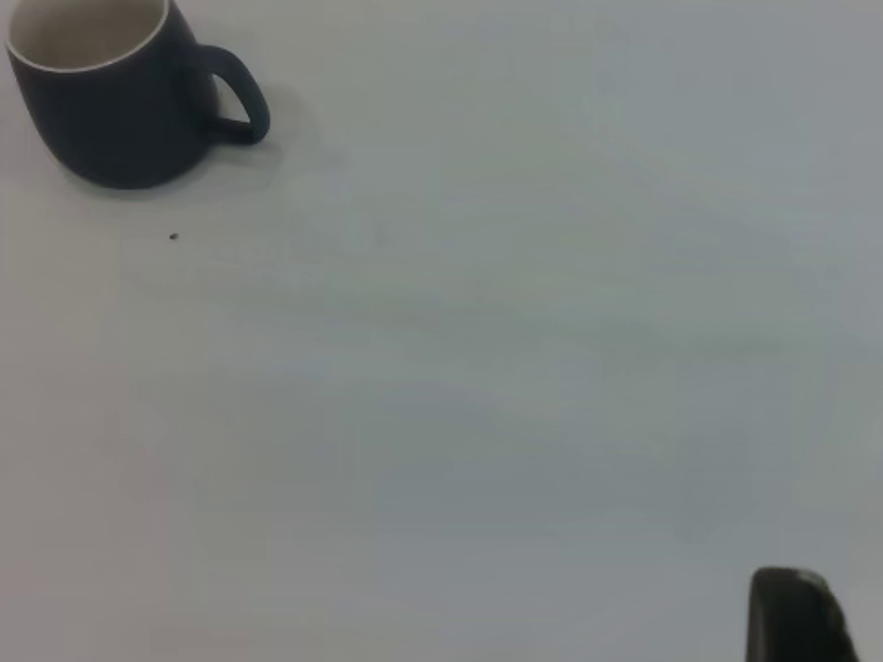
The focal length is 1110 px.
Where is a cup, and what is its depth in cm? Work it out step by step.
Position in the image: (114, 73)
Endpoints: (31, 112), (196, 42)
Span in pixels = √((196 - 31)² + (112 - 42)²) = 179 px
True span ≈ 8.8 cm
Depth = focal length × true span / span in pixels = 1110 × 8.8 / 179 = 54.6 cm
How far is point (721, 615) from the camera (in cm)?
47.5
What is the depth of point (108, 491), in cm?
50.9
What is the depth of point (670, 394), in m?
0.534
